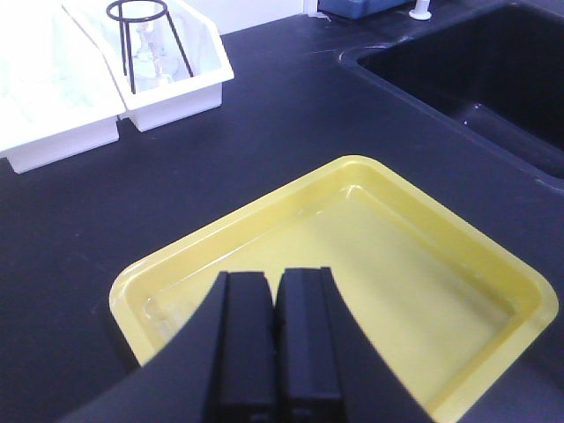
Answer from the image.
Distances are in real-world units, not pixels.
The spot at pixel (27, 394) lies at a distance from the spot at pixel (453, 380) of about 34 centimetres.
A straight line from the spot at pixel (338, 404) to the spot at pixel (536, 324) would be 37 centimetres long.
The camera sees the spot at pixel (172, 409) at a depth of 7 centimetres.
The distance from the camera to the spot at pixel (338, 404) is 7 centimetres.
Between the spot at pixel (27, 394) and the spot at pixel (257, 167), the one that lies farther from the camera is the spot at pixel (257, 167).
The depth at the spot at pixel (192, 307) is 40 centimetres.
